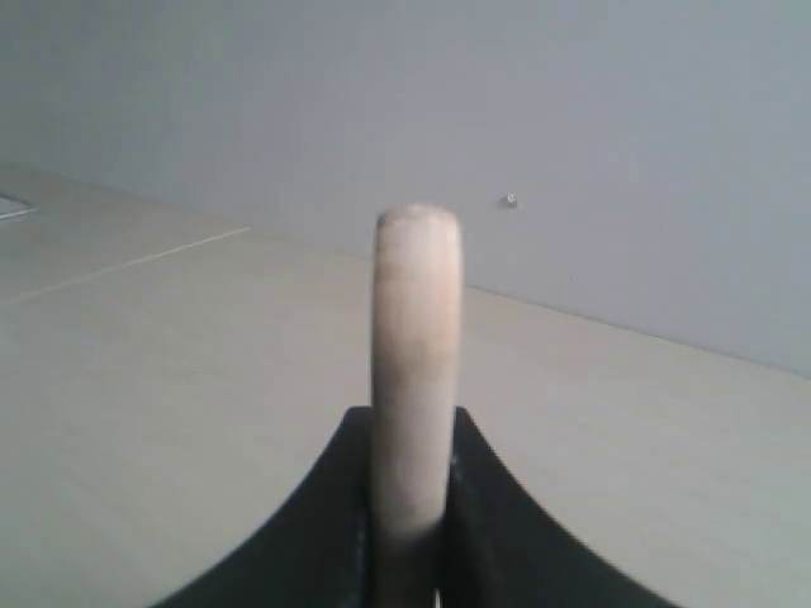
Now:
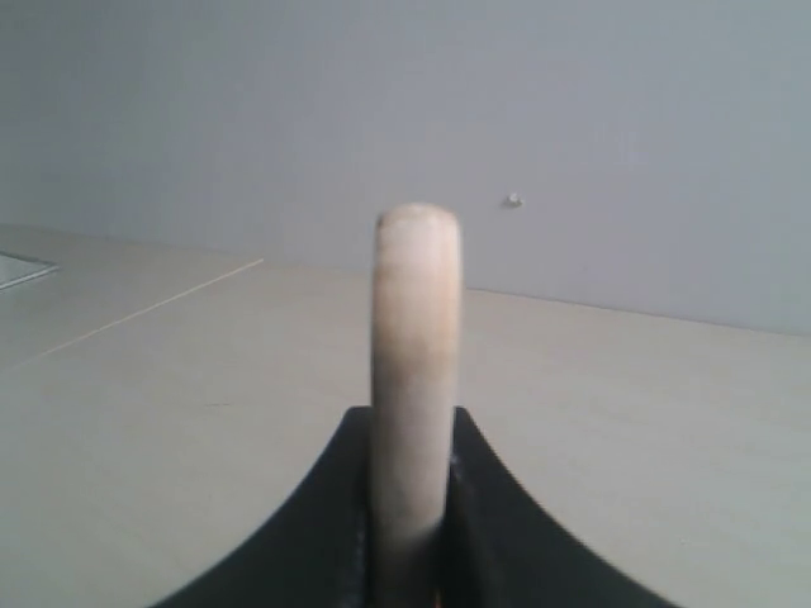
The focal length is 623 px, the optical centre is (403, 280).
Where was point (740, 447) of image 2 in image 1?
[705, 474]
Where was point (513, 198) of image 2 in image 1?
[510, 198]
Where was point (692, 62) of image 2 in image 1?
[707, 87]
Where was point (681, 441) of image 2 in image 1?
[648, 461]
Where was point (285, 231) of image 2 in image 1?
[276, 202]
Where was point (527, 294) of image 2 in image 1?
[512, 296]
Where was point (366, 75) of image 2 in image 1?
[378, 55]
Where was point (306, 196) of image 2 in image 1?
[301, 170]
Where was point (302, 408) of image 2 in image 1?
[275, 384]
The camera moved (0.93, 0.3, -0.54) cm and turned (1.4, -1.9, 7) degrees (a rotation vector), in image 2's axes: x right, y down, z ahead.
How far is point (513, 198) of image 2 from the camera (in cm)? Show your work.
Match in image 1: (510, 198)
Lens distortion: small
Without the rotation = (510, 198) rotated by (-1.4, 1.9, -7) degrees = (521, 199)
Disparity in x = 521 − 513 = 8 px, too small to triangulate
Estimated depth ≈ 74.6 cm
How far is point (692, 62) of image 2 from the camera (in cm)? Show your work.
Match in image 1: (707, 87)
Lens distortion: small
Without the rotation = (707, 87) rotated by (-1.4, 1.9, -7) degrees = (705, 64)
Disparity in x = 705 − 692 = 13 px
Pixels from centre = 705 − 403 = 302 px
Depth = (focal length × move right − pixels from centre × move ahead) / disparity = (623 × 0.93 − 302 × (-0.54)) / 13 = (579.39 − (-163.08)) / 13 = 742.47 / 13 = 57.1 cm
